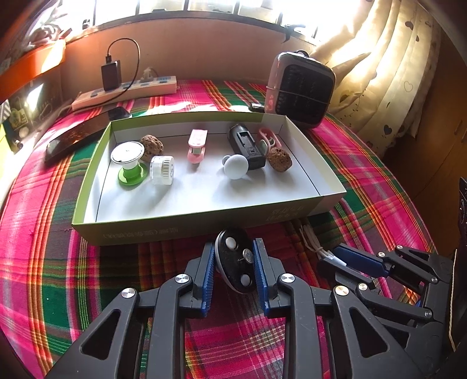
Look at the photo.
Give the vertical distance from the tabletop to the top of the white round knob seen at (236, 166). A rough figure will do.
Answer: 0.03 m.
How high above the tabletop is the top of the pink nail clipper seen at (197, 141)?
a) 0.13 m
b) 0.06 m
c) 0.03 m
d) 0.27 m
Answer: c) 0.03 m
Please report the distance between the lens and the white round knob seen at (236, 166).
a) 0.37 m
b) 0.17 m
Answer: b) 0.17 m
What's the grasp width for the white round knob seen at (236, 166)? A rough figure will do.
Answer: 0.03 m.
